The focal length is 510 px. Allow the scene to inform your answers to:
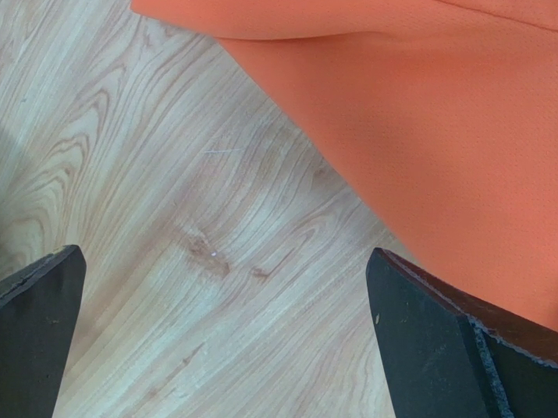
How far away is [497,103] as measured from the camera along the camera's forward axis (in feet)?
0.640

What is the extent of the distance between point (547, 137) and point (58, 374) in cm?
18.0

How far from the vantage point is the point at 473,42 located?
0.191 metres

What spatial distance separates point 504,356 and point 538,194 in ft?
0.437

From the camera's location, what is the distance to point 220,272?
0.261 metres

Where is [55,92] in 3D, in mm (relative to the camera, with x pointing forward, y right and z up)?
(275, -127, 66)

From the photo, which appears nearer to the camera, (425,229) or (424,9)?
(424,9)

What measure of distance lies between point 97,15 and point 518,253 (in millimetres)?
224

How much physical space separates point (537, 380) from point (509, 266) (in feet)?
0.468

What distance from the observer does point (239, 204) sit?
247 millimetres

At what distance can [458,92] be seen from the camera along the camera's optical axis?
0.199m

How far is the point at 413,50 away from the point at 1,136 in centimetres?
24.7

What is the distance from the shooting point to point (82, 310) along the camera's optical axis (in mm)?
307

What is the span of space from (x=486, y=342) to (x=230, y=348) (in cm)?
19.9

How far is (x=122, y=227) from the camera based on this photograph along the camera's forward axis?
27.9cm

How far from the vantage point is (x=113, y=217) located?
0.280m

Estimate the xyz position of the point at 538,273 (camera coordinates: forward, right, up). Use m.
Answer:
(0.202, 0.097, -0.024)

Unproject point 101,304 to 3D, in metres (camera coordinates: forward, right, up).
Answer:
(0.300, -0.108, -0.058)

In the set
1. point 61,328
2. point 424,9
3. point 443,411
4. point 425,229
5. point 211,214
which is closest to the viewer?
point 443,411

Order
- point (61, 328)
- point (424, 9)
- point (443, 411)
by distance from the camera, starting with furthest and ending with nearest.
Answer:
point (424, 9) → point (61, 328) → point (443, 411)

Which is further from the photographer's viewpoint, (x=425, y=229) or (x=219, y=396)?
(x=219, y=396)

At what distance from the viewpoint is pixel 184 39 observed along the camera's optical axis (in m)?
0.237
